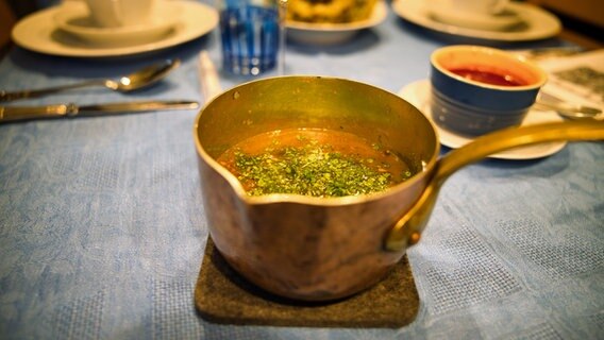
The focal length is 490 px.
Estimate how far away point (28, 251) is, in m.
0.265
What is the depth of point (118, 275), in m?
0.257
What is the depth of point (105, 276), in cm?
25.6
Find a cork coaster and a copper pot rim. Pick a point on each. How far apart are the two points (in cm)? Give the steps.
Cork coaster: at (288, 312), depth ≈ 23.5 cm
Copper pot rim: at (309, 199), depth ≈ 19.3 cm
Offset across the image ≈ 5.8 cm
Depth offset = 23.5 - 19.3 = 4.2 cm
Total distance = √(offset across the image² + depth offset²) = √(5.8² + 4.2²) = 7.2 cm
